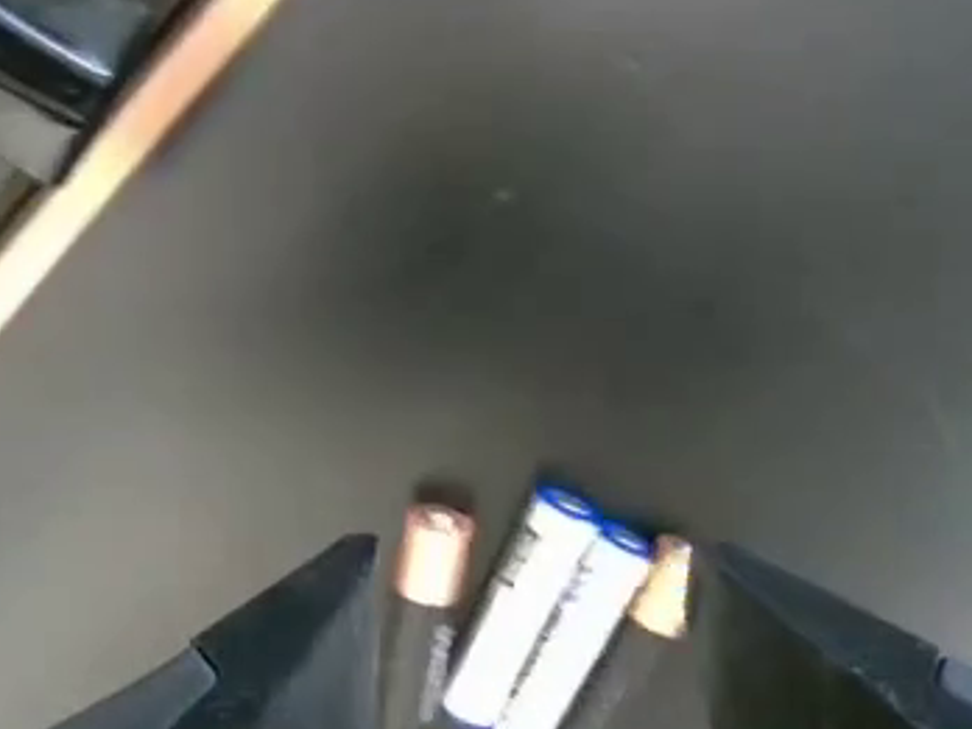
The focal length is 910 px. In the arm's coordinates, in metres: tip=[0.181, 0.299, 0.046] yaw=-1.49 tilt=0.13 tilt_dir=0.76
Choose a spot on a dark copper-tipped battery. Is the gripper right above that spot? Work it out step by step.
Dark copper-tipped battery: at (437, 529)
Where the gripper would land: (537, 496)
Error right in the picture: about -0.015 m
Error up in the picture: about -0.005 m
Picture right, in the arm's axes = (cos(yaw), sin(yaw)) = (cos(-1.49), sin(-1.49)) = (0.081, -0.997)
Picture up, in the arm's axes = (-sin(yaw), cos(yaw)) = (0.997, 0.081)
Move = error right * picture right + error up * picture up = -0.015 * (0.081, -0.997) + (-0.005) * (0.997, 0.081) = (-0.006, 0.015) m
New position = tip + move = (0.181, 0.299) + (-0.006, 0.015) = (0.175, 0.314) m
Distance to move = sqrt((-0.006)^2 + 0.015^2) = 0.016 m
Lined up (within 0.02 m)? 0.016 < 0.02, so yes
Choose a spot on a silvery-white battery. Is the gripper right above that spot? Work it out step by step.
Silvery-white battery: at (554, 532)
Where the gripper would land: (537, 496)
Error right in the picture: about 0.003 m
Error up in the picture: about -0.005 m
Picture right, in the arm's axes = (cos(yaw), sin(yaw)) = (cos(-1.49), sin(-1.49)) = (0.081, -0.997)
Picture up, in the arm's axes = (-sin(yaw), cos(yaw)) = (0.997, 0.081)
Move = error right * picture right + error up * picture up = 0.003 * (0.081, -0.997) + (-0.005) * (0.997, 0.081) = (-0.005, -0.003) m
New position = tip + move = (0.181, 0.299) + (-0.005, -0.003) = (0.176, 0.296) m
Distance to move = sqrt((-0.005)^2 + (-0.003)^2) = 0.006 m
Lined up (within 0.02 m)? 0.006 < 0.02, so yes
